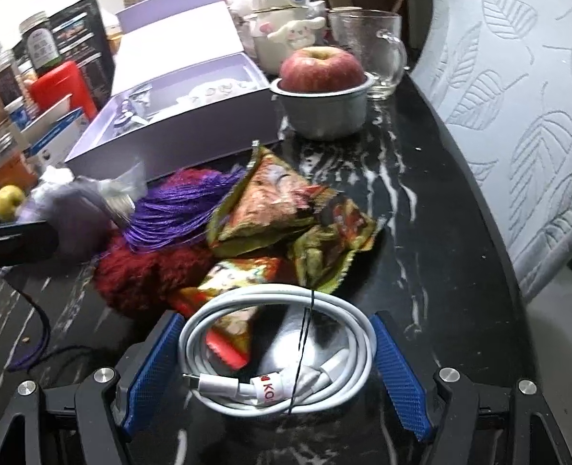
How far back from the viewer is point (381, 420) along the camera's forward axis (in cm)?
11.1

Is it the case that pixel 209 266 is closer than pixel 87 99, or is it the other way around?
pixel 209 266

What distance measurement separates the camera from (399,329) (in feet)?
0.319

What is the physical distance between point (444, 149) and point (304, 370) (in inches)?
9.52

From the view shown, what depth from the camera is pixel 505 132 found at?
285mm

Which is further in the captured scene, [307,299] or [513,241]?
[513,241]

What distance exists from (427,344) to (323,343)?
55 millimetres

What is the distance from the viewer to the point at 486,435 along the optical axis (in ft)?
0.302

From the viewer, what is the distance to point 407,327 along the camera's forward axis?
5.55 inches

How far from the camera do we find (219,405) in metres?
0.097

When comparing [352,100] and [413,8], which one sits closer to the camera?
[352,100]

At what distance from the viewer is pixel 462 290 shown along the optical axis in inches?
5.88

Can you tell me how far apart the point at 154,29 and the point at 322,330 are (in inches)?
24.09

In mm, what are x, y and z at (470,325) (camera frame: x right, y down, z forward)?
(101, 50, 133)

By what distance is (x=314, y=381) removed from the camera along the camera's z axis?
100mm

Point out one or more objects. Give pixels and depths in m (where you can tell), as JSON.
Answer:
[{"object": "coiled white cable", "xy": [279, 361]}, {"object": "red fuzzy ball", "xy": [154, 266], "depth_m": 0.137}]

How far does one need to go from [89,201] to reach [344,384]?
0.479 ft

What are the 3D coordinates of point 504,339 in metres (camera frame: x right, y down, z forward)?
(0.121, 0.058, 0.122)
